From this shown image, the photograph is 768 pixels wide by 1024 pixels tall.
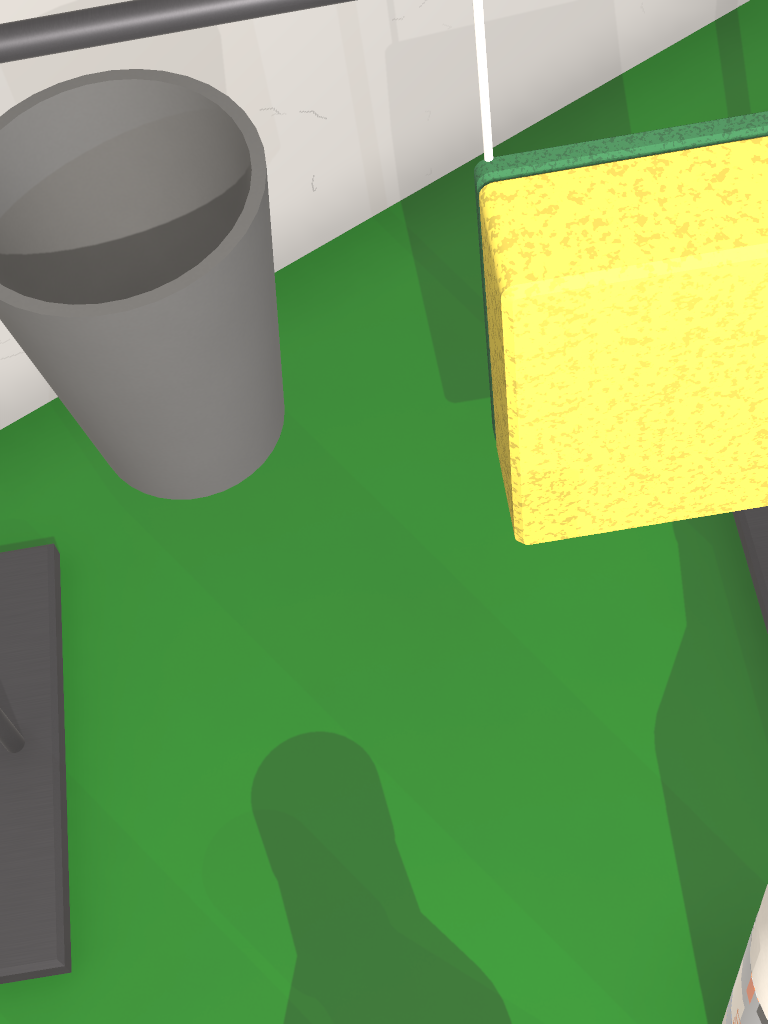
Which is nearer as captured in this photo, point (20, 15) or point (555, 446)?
point (555, 446)

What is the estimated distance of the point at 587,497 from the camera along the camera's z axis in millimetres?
388

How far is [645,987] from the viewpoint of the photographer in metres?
0.499

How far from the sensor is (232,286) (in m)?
0.313

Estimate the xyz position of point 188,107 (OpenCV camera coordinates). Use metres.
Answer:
(-0.041, -0.085, 0.333)

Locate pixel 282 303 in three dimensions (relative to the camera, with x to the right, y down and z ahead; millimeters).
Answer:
(-42, -86, 655)

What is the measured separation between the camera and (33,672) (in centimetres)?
56.6

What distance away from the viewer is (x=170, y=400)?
33.3 cm

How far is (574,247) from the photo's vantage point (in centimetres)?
32.1

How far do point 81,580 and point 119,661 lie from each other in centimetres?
3.9

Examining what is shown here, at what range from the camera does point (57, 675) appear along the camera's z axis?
0.567m

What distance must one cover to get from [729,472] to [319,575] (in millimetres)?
230

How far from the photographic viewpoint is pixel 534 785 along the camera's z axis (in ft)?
1.760

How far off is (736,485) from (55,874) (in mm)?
270

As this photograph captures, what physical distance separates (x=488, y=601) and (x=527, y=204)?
0.264 meters

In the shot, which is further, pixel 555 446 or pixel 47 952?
pixel 47 952

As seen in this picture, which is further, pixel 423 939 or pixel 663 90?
pixel 663 90
